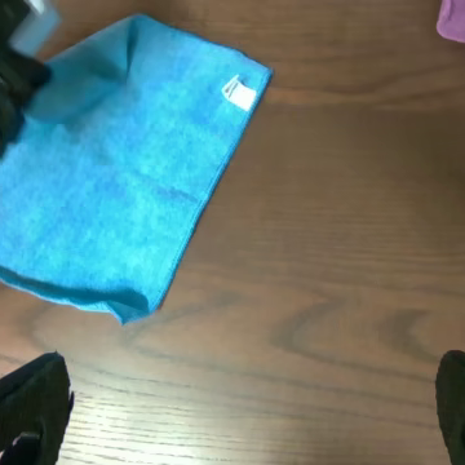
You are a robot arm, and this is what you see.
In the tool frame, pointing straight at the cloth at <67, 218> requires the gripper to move down.
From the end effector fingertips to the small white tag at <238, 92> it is 345 mm.
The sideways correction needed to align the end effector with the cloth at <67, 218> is 170 mm to the left.
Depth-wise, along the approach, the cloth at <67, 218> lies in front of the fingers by 290 mm.
